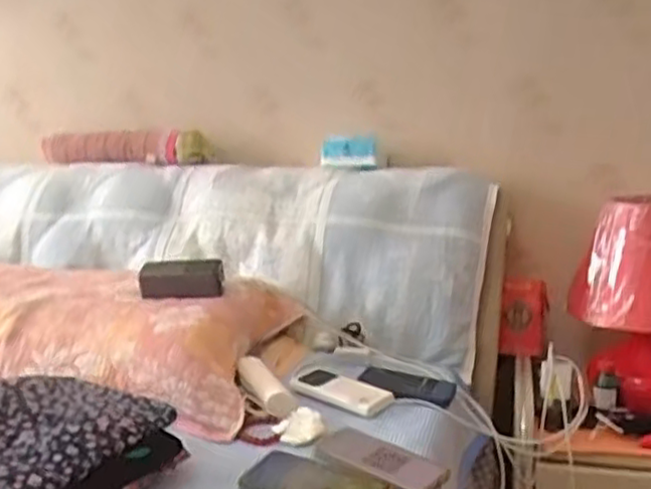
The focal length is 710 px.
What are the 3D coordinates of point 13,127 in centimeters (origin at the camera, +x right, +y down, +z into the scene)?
(-76.4, -28.7, 176.2)

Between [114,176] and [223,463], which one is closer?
[223,463]

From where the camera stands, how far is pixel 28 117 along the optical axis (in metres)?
1.759

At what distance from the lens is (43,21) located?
1.647 m

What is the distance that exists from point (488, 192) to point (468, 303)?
0.714 ft

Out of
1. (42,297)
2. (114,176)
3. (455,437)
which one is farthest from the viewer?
(114,176)

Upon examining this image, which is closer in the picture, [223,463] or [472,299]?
[223,463]

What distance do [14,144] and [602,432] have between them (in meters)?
1.488

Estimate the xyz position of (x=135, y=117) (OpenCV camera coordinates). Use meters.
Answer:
(-0.473, -0.317, 1.784)

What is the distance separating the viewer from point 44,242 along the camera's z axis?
1420 mm

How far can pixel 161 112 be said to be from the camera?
1737mm

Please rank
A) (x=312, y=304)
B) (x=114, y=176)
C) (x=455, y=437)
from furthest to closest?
(x=114, y=176)
(x=312, y=304)
(x=455, y=437)

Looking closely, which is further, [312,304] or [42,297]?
[312,304]

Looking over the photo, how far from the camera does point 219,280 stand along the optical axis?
3.673 ft

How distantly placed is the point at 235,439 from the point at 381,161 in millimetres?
807

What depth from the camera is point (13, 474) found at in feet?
2.192

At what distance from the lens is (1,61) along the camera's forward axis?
1.685m

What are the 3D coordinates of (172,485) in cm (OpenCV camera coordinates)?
(-17.0, 26.8, 78.5)

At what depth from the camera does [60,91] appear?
1.732m

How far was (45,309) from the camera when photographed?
43.19 inches

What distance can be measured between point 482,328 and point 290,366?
410 mm

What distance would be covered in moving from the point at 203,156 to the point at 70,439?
825mm

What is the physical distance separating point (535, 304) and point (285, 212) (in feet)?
1.750
